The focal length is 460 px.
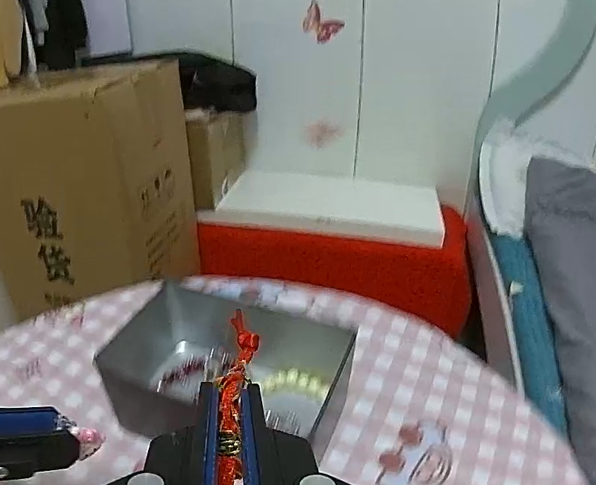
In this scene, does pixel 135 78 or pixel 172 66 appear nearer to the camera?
pixel 135 78

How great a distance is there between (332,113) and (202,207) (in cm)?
49.5

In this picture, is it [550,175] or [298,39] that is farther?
[298,39]

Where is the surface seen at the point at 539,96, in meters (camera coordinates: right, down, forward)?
(0.730, -0.441, 1.183)

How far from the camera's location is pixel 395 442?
0.28m

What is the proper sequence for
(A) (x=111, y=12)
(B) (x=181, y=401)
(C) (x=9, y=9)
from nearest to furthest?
(B) (x=181, y=401) → (C) (x=9, y=9) → (A) (x=111, y=12)

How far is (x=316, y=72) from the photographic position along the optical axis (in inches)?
51.97

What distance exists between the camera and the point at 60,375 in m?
0.32

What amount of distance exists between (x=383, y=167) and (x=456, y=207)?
0.903 ft

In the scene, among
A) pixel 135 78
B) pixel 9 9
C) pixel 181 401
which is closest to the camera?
pixel 181 401

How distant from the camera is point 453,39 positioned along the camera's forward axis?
3.889 feet

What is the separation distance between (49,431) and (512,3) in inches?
55.49

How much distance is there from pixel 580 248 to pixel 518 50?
0.62 meters

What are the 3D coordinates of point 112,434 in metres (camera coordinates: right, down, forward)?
(-0.125, 0.132, 0.276)

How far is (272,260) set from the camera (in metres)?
1.24

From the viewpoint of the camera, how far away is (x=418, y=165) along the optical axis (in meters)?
1.41

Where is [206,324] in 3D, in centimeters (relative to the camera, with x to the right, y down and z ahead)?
(-6.7, 6.0, 33.0)

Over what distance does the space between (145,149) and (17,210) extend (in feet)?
1.10

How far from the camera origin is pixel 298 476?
83 millimetres

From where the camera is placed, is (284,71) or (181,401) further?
(284,71)

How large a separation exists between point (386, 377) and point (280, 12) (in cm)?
119.8

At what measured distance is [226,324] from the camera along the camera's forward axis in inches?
12.71

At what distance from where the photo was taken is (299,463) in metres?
0.09
